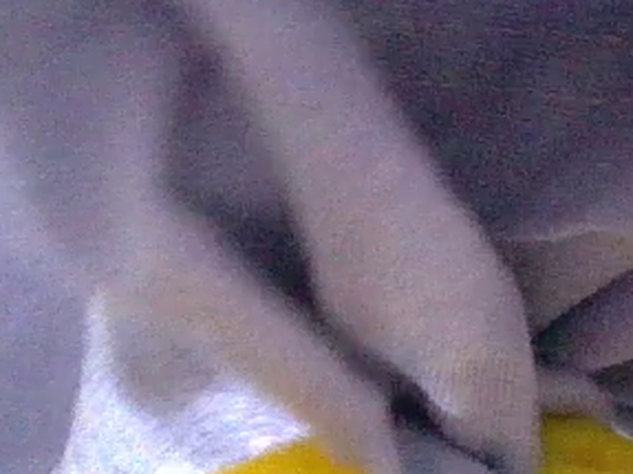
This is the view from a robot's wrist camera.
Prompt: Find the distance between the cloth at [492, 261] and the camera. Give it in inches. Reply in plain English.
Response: Seen from the camera, the cloth at [492, 261] lies at a depth of 3.0 in.

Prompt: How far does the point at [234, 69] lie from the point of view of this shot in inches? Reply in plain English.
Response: The point at [234, 69] appears at a camera distance of 3.0 in.

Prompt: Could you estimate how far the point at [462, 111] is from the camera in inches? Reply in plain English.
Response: The point at [462, 111] sits 3.2 in from the camera.

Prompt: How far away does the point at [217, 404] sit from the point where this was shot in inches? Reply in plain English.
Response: The range from the camera to the point at [217, 404] is 3.6 in.

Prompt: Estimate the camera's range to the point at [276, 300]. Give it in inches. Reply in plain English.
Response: The distance between the lens and the point at [276, 300] is 3.2 in.

